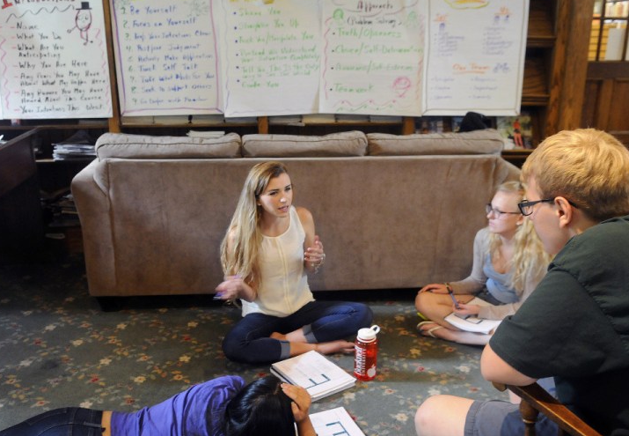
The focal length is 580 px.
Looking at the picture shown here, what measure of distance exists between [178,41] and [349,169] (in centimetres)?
164

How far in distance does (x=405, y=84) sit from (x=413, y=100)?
0.41 ft

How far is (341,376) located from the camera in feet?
7.56

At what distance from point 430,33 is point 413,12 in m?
0.18

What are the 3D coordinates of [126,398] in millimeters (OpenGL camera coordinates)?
(-721, -691, -2233)

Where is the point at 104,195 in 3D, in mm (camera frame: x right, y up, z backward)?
(-1007, 105, -2788)

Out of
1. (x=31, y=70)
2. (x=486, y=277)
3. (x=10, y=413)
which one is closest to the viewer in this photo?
(x=10, y=413)

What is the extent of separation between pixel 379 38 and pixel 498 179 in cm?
145

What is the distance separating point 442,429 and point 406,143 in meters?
1.74

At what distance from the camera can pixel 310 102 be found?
12.8 feet

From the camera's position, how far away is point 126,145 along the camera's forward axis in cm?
281

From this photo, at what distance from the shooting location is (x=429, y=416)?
1.48 metres

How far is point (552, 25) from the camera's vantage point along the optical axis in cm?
404

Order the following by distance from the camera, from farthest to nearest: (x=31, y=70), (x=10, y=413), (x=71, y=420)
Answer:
(x=31, y=70), (x=10, y=413), (x=71, y=420)

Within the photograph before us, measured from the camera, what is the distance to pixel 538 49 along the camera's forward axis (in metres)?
4.19

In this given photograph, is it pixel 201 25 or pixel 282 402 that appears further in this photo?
pixel 201 25

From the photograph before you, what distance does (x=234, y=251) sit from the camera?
249cm

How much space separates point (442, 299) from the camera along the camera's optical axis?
2739 mm

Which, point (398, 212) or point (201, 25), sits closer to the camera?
point (398, 212)

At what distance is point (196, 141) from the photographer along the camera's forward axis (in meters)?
2.86

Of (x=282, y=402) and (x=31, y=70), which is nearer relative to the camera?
(x=282, y=402)

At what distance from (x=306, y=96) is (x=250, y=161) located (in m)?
1.24

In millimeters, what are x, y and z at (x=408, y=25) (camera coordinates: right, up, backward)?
(621, 1272, -3823)
